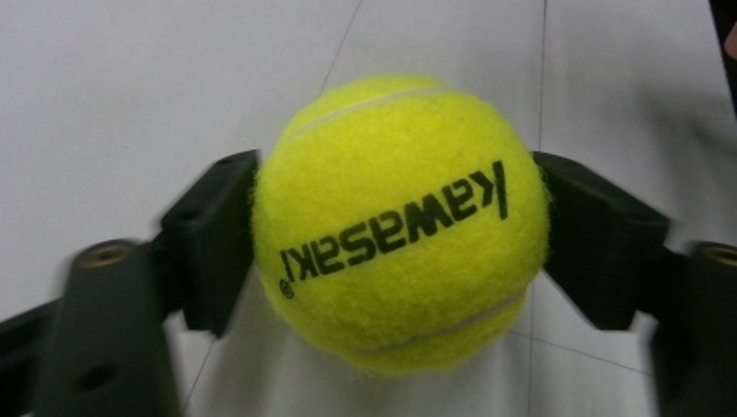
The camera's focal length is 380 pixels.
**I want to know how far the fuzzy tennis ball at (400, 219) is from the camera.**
Around 56 mm

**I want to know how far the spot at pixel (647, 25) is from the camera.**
Around 222 mm

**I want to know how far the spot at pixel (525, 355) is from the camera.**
Around 118 mm

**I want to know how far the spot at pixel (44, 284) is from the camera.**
Around 100 mm

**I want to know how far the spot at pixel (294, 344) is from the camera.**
Around 106 mm

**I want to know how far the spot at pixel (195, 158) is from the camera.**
Around 126 mm

